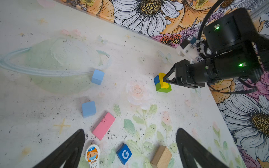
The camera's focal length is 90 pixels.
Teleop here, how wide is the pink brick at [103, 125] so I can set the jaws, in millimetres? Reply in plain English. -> From the image, the width of the pink brick at [103, 125] is estimated at 29 mm.
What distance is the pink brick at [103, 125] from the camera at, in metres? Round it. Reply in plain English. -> The distance between the lens and the pink brick at [103, 125] is 0.25 m.
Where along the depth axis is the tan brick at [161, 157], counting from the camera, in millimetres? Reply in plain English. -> The tan brick at [161, 157] has a depth from the camera of 265 mm.
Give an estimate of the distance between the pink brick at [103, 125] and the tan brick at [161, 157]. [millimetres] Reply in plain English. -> The estimated distance from the tan brick at [161, 157] to the pink brick at [103, 125] is 181 mm.
